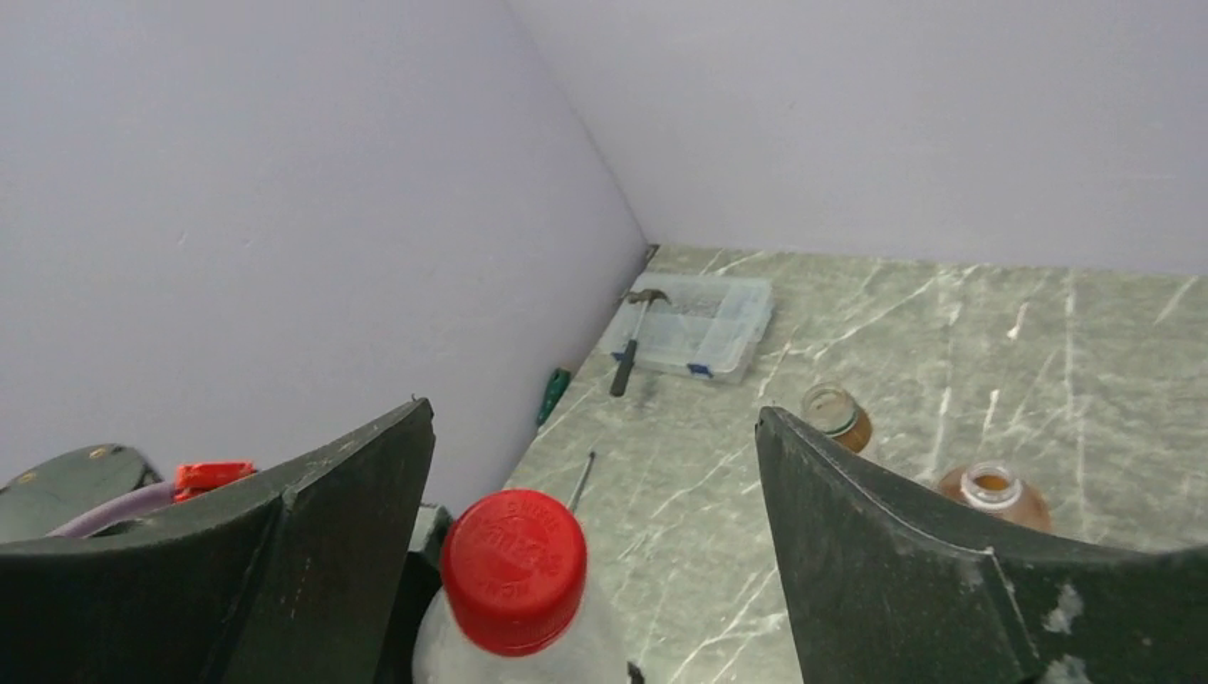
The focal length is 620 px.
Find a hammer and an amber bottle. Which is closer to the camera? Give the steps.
Hammer: pixel (643, 298), depth ~ 82.6 cm
Amber bottle: pixel (832, 412), depth ~ 47.4 cm
Compare the depths: 47.4 < 82.6
Closer to the camera: amber bottle
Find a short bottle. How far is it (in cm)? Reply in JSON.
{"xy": [983, 485], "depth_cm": 38.2}
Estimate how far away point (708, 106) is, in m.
0.719
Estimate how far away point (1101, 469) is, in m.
0.501
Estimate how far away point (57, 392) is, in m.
0.490
